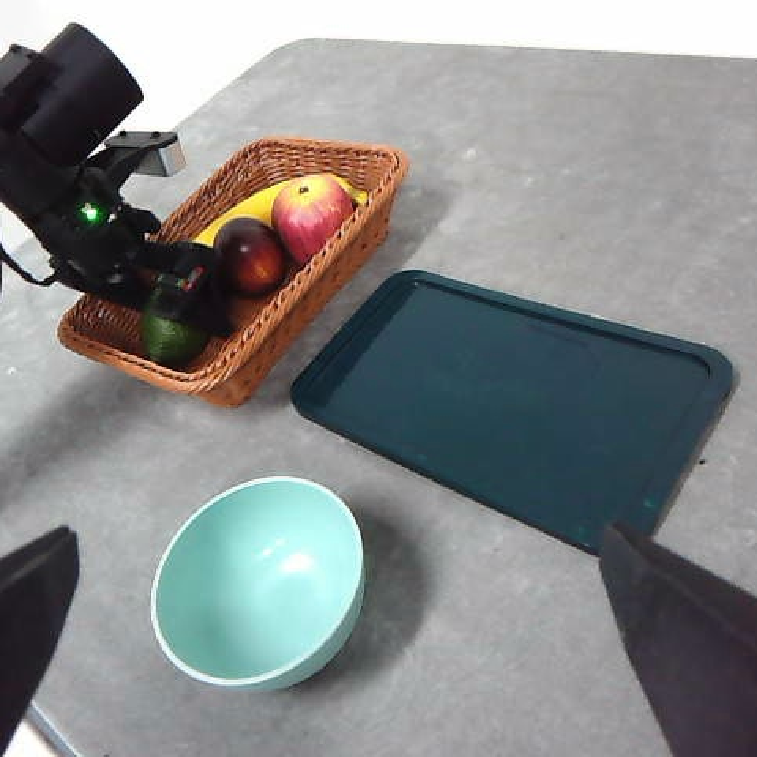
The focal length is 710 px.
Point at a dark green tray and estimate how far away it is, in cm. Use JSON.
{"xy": [566, 418], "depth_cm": 45.9}
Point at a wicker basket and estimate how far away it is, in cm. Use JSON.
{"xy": [100, 330], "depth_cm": 60.8}
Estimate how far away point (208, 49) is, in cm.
115.9
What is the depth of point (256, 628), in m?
0.41
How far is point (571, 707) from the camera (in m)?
0.35
